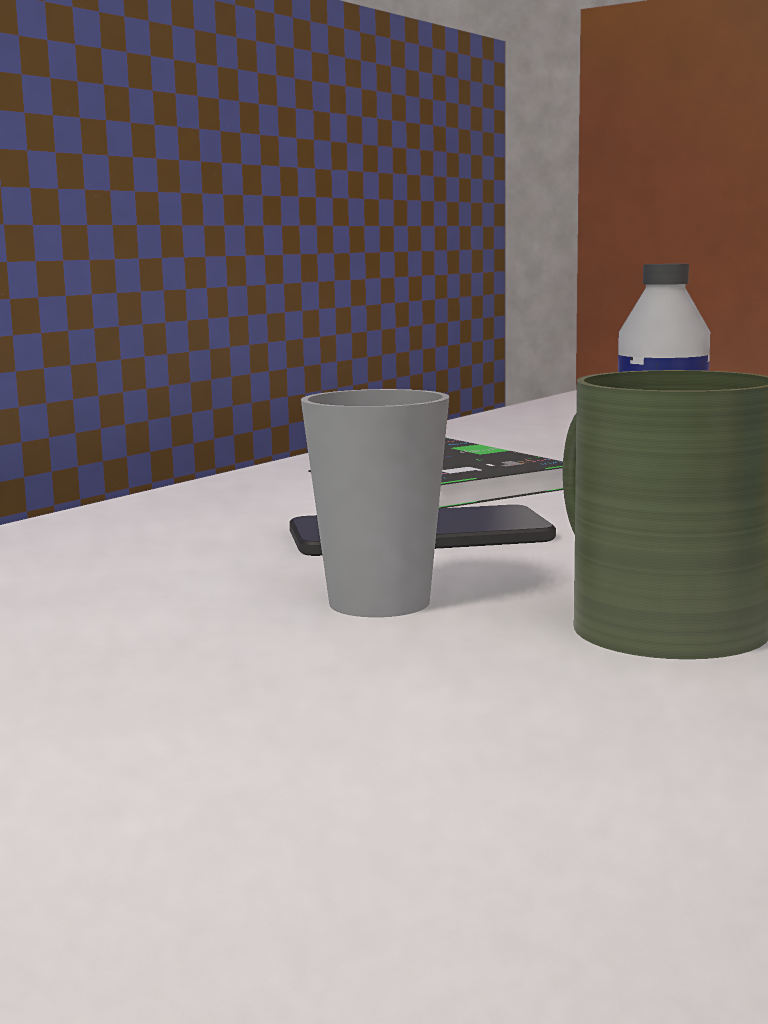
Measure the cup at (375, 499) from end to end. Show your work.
True size ≈ 11.1 cm
Endpoints: (375, 389), (375, 616)
Size in the image = 616 - 389 = 227 px
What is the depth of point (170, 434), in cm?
105.3
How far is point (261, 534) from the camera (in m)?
0.734
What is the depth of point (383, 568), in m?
0.558
